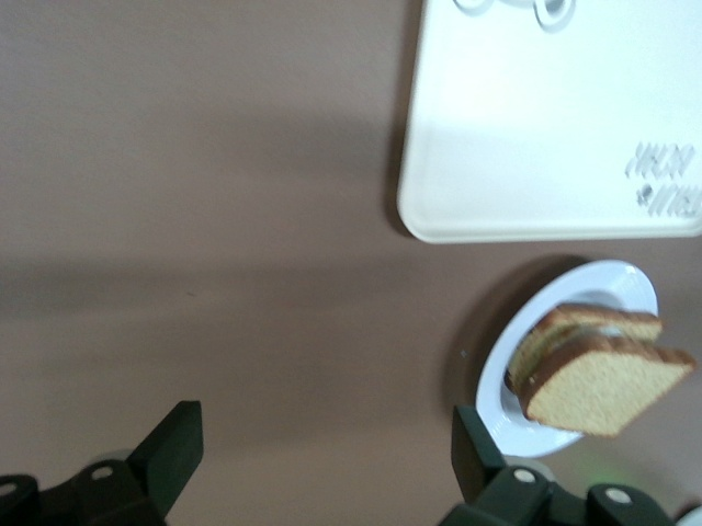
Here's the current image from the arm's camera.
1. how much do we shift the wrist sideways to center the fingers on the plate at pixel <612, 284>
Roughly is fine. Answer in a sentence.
Taken left-right from the claw, the plate at pixel <612, 284> is located 247 mm to the right.
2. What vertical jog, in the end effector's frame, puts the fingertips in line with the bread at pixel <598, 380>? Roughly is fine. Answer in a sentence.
The TCP, moving up or down in gripper coordinates to center on the bread at pixel <598, 380>, needs to go 53 mm down.
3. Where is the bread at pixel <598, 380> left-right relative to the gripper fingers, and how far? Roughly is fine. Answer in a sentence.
The left/right displacement of the bread at pixel <598, 380> relative to the tool tip is 220 mm to the right.
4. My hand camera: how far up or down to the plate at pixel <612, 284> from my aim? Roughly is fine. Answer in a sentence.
In the eye-in-hand camera, the up/down gap between the gripper's aim and the plate at pixel <612, 284> is 27 mm up.
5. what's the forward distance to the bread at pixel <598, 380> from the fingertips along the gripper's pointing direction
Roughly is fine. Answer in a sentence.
Measured along the approach axis, the fingertips are short of the bread at pixel <598, 380> by 196 mm.
